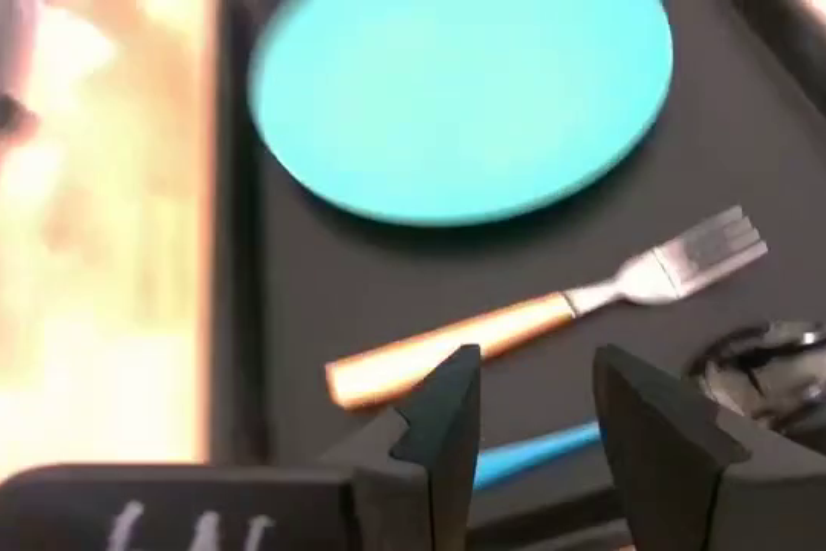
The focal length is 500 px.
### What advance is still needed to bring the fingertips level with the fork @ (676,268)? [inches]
about 4.8in

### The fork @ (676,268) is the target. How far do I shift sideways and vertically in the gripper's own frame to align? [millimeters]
right by 78mm, down by 21mm

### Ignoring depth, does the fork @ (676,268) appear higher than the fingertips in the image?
yes

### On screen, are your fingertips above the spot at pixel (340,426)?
yes

